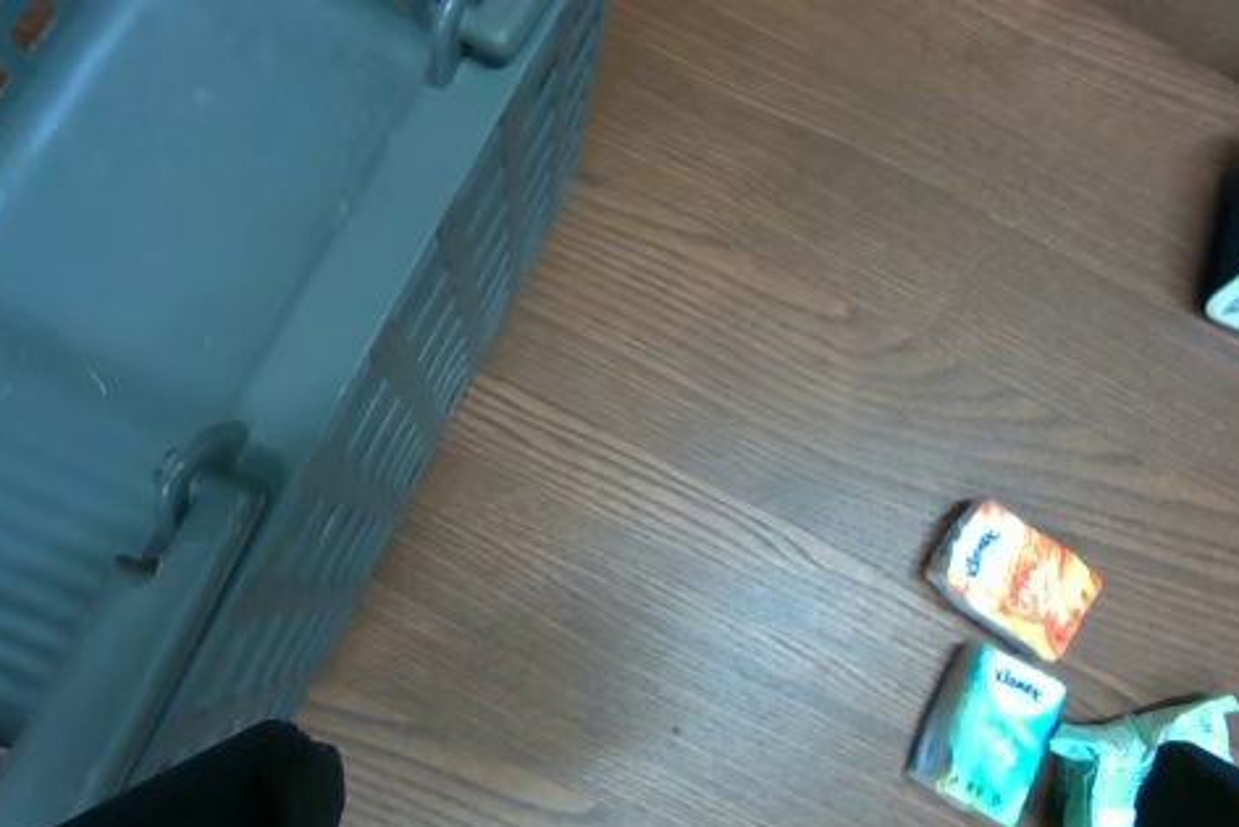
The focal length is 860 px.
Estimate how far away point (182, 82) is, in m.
0.40
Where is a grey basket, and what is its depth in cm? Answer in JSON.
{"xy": [224, 187], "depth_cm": 39.3}
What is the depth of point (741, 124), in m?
0.47
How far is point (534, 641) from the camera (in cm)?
40.9
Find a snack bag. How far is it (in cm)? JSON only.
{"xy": [1019, 581], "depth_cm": 42.2}
